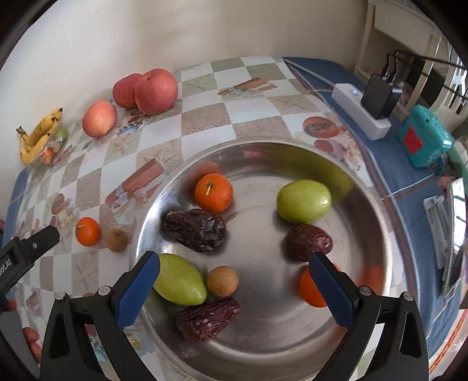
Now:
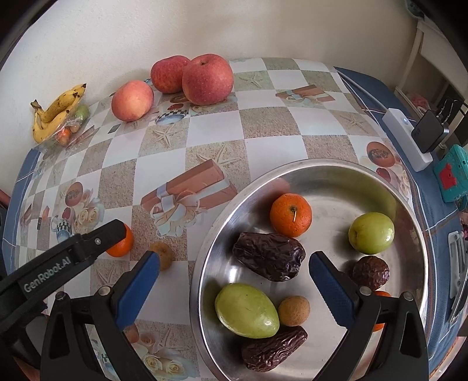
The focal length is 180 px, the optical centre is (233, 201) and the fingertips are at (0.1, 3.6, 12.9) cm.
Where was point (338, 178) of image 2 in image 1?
[265, 154]
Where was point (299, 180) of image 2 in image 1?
[222, 162]
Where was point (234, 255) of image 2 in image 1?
[165, 230]
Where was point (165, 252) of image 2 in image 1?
[118, 236]
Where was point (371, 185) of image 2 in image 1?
[304, 157]
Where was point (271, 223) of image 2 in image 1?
[196, 201]
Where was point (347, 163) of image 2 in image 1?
[269, 139]
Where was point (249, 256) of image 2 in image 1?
[175, 230]
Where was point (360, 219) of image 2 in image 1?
[284, 188]
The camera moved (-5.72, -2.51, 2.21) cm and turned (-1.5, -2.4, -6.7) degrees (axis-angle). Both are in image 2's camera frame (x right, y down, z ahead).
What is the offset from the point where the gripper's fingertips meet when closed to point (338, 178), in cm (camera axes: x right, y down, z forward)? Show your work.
In image 1: (265, 154)
Lens distortion: too large to triangulate
Estimated depth ~ 14.4 cm
Right of the camera ~ 9.7 cm
Down from the camera ~ -2.1 cm
From the fingertips = (right, down, depth) - fingertips = (9.7, -2.1, 14.4) - (0.1, 3.6, 12.9) = (9.6, -5.7, 1.5) cm
Between the fingers? no
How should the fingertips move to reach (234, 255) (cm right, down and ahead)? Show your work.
In image 1: (165, 230)
Lens distortion: small
Without the rotation = (165, 230) rotated by (1.5, 2.4, 6.7) degrees = (171, 217)
Shift in x = 171 - 234 = -63 px
Pixels from centre = 171 - 233 = -62 px
Depth = (focal length * move right - pixels from centre * move ahead) / shift = (180 * (-5.72) - (-62) * 2.21) / (-63) = (-1029.6 - (-137.02)) / (-63) = -892.58 / (-63) = 14.2 cm
Right of the camera = (x - centre x) * depth / focal length = (234 - 233) * 14.2 / 180 = 0.1 cm
Down from the camera = (y - centre y) * depth / focal length = (255 - 201) * 14.2 / 180 = 4.3 cm
From the fingertips = (right, down, depth) - fingertips = (0.1, 4.3, 14.2) - (0.1, 3.6, 12.9) = (0.0, 0.7, 1.3) cm
Between the fingers? maybe
